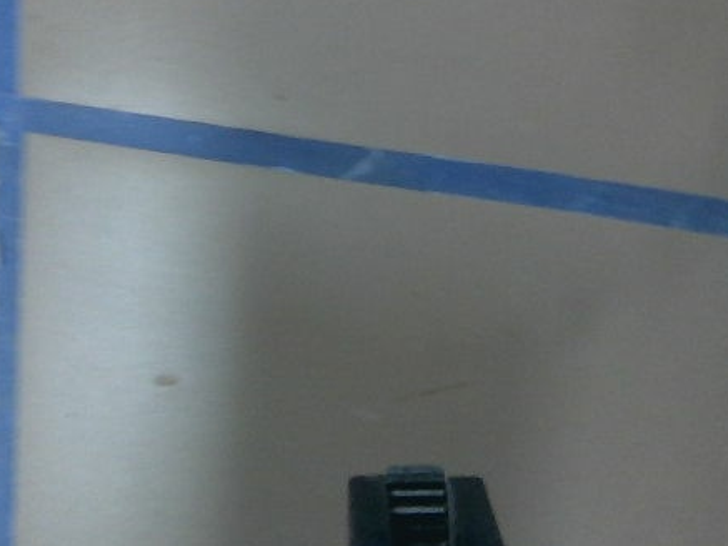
> What's the additional depth of the surface at 15,337 compared with the surface at 433,0?
About 4 cm.
> How far away from the viewer does the surface at 605,520 sit?
About 25 cm.
> Calculate the distance from the surface at 612,260 to the surface at 15,337.
About 20 cm.
> Need depth of the surface at 717,270 from the camera.
About 23 cm.
> What depth does the camera see the surface at 612,260 at?
About 23 cm.
> Could you estimate how far the surface at 473,445 is from the camera?
About 25 cm.
